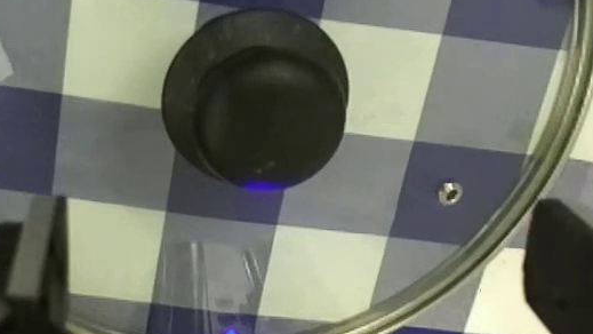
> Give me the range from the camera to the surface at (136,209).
31 cm
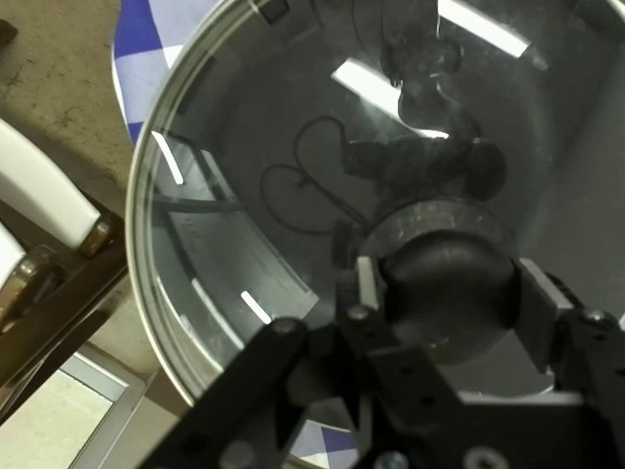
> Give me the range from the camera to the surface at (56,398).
133 cm
